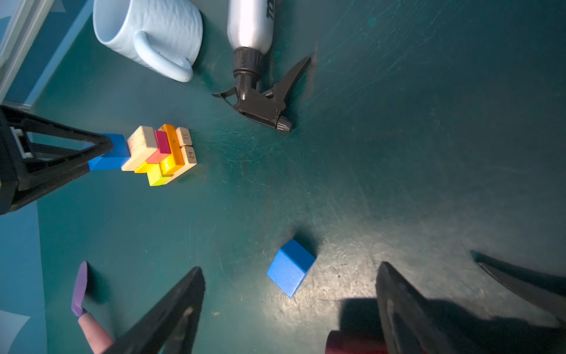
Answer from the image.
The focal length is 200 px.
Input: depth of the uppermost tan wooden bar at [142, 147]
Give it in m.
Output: 0.234m
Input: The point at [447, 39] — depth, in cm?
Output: 15.3cm
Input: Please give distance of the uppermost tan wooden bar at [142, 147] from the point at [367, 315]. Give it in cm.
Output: 28.5cm
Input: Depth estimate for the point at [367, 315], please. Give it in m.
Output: 0.173m
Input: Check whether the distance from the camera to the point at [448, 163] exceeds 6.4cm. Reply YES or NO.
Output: YES
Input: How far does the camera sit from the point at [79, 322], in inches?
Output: 14.0in
